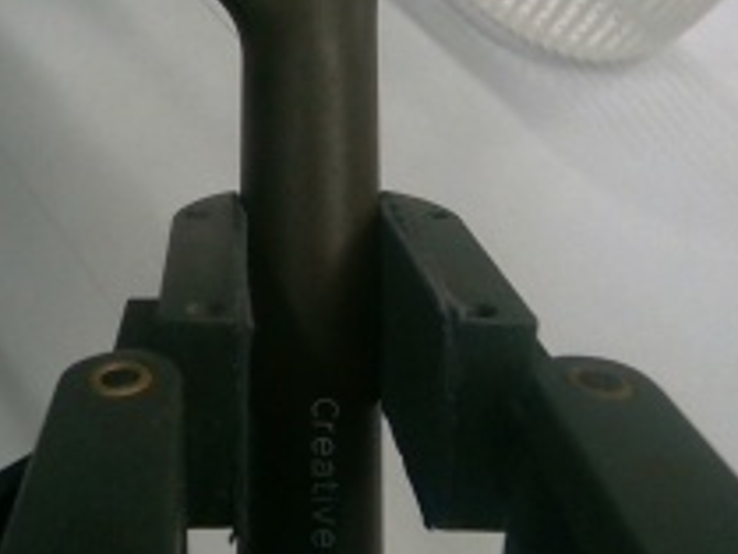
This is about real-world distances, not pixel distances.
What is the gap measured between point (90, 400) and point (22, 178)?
0.552 ft

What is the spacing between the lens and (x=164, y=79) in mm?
241

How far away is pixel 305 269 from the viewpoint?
0.085m

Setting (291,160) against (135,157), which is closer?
(291,160)

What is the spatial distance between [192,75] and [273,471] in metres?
0.190

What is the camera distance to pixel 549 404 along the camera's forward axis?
7.0 cm

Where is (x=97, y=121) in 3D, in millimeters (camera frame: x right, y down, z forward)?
(-84, -48, 225)

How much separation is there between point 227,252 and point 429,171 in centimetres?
18.7

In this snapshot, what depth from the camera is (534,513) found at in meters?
0.071

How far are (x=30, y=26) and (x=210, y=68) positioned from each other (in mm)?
61

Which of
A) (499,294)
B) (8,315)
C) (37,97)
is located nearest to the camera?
(499,294)

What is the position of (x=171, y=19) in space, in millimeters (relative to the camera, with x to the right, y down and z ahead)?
(-68, -90, 254)

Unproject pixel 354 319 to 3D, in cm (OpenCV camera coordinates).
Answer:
(-0.2, 0.5, 8.7)

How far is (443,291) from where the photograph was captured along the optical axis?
76 mm

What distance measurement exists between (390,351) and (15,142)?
172 mm

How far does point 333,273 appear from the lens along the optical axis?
0.282 feet

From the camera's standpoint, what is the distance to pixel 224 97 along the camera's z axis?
24.7 cm

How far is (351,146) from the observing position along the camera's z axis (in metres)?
0.087

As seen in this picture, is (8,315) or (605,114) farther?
(605,114)

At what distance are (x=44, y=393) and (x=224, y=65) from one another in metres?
0.126

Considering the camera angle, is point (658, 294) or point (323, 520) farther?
point (658, 294)

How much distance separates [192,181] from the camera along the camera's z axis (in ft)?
0.747

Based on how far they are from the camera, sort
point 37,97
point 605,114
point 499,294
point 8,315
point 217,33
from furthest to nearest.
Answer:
point 605,114, point 217,33, point 37,97, point 8,315, point 499,294
